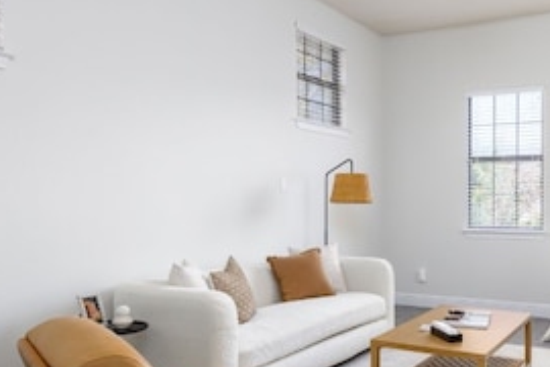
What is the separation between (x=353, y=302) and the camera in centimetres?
428

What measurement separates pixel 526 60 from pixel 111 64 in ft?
13.7

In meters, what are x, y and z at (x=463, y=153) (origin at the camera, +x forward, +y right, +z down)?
(6.23, 2.06, -0.32)

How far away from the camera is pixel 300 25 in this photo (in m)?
5.46

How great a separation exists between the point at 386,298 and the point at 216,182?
1.62 meters

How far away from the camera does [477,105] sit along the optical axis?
6.21 metres

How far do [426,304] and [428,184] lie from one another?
52.4 inches

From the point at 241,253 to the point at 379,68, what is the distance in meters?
3.15

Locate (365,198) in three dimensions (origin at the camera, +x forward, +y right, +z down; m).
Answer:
(5.10, 0.81, 0.14)

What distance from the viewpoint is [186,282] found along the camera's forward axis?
11.5 feet

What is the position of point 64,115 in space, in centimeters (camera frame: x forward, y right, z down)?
(346, -114, -37)

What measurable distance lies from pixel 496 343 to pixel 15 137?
2.69 metres

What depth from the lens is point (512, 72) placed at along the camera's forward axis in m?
5.92

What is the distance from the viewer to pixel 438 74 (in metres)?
6.40

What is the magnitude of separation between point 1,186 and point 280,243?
2.47 metres

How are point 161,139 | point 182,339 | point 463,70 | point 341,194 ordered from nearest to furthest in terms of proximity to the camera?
point 182,339 < point 161,139 < point 341,194 < point 463,70

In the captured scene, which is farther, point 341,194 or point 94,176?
point 341,194

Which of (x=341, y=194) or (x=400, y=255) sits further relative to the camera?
(x=400, y=255)

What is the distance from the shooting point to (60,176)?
3.43m

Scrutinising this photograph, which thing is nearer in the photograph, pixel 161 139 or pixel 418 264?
pixel 161 139

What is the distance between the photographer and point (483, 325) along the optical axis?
3299 mm

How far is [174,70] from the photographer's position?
4157mm

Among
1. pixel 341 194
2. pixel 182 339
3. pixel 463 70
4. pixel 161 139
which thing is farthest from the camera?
pixel 463 70
